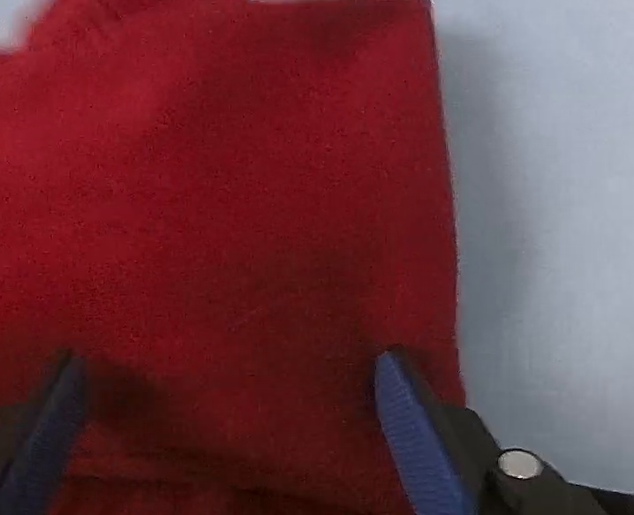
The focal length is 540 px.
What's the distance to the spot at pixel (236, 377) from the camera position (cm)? 11.3 centimeters
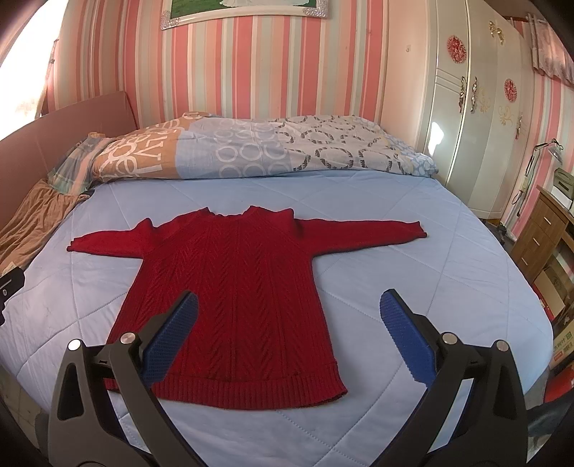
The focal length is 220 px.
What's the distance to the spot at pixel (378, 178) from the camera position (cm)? 89.9 centimeters
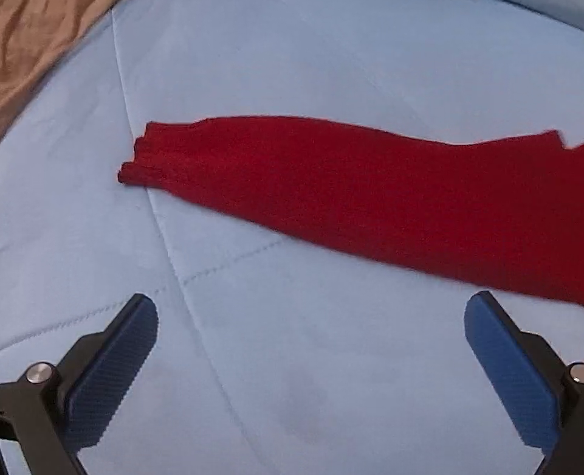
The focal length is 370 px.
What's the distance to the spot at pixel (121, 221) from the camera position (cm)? 26.3 centimeters
